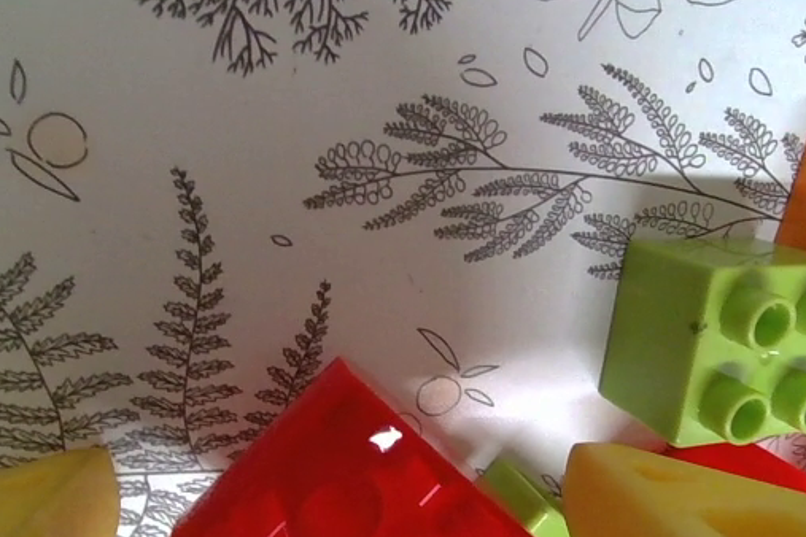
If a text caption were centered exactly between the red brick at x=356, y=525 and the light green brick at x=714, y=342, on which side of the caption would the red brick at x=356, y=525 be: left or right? left
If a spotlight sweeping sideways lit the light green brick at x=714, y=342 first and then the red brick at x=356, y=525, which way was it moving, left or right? left
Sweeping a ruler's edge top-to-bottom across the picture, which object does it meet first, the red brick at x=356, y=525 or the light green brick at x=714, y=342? the light green brick
